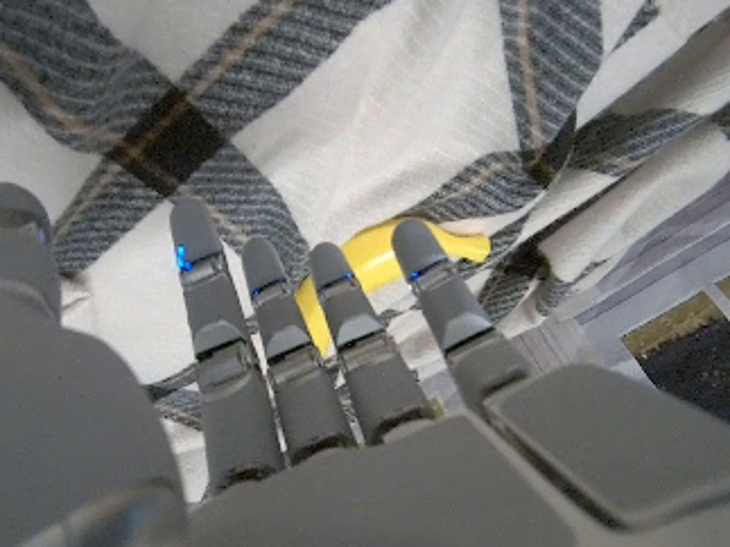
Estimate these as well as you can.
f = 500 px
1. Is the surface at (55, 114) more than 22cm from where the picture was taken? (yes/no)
no
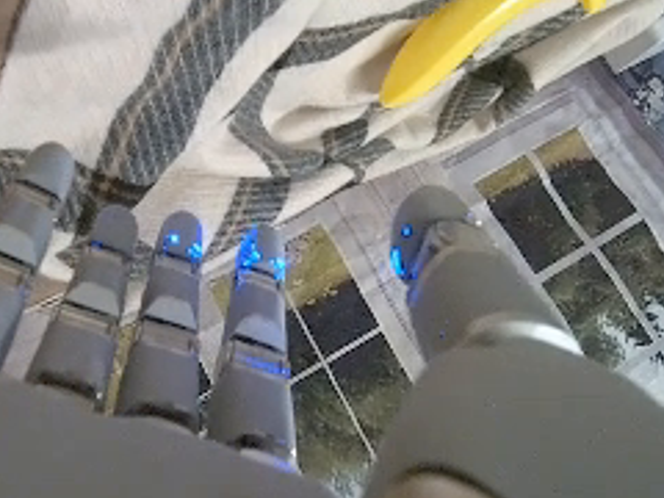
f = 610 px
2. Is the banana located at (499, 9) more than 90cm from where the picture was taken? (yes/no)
no
